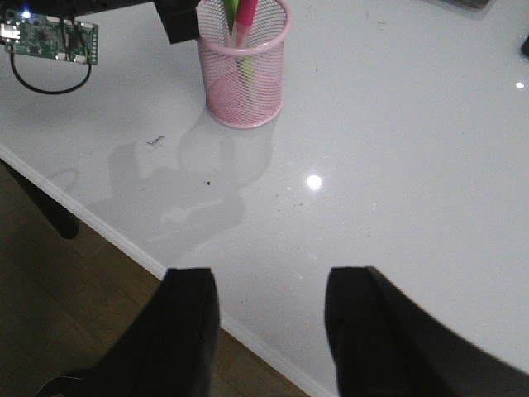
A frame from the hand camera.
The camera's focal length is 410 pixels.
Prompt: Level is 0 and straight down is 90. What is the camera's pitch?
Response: Approx. 59 degrees

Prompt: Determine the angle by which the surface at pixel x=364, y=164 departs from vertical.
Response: Approx. 90 degrees

